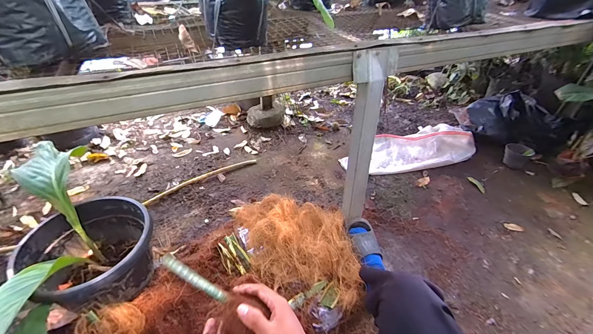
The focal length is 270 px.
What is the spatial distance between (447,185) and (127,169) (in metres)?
1.62

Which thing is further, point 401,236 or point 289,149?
point 289,149

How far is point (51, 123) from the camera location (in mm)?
479

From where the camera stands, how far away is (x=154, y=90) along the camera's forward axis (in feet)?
1.73

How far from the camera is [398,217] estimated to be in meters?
1.19

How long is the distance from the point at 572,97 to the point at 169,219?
6.426 ft

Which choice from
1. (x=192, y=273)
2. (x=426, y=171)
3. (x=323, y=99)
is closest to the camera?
(x=192, y=273)

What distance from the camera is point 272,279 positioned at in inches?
32.53

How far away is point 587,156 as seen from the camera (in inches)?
52.31

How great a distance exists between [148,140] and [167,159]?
242 millimetres

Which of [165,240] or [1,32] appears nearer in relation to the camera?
[1,32]

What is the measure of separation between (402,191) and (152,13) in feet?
4.24

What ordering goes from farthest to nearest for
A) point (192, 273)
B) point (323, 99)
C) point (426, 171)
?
point (323, 99) → point (426, 171) → point (192, 273)

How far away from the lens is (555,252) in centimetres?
106.2

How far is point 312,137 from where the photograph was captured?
5.493 feet

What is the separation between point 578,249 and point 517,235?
0.22m

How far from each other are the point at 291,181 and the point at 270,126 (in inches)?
19.30

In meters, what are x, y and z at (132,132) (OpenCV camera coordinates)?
(-1.002, -0.211, 1.664)

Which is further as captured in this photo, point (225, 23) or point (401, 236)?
point (401, 236)

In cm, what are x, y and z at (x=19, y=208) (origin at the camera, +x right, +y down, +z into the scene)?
(-118.0, 17.7, 116.2)

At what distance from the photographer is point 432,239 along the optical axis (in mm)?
1110

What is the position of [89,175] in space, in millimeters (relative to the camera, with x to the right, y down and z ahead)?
(-1017, 43, 1339)

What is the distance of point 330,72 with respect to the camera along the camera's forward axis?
2.192 feet
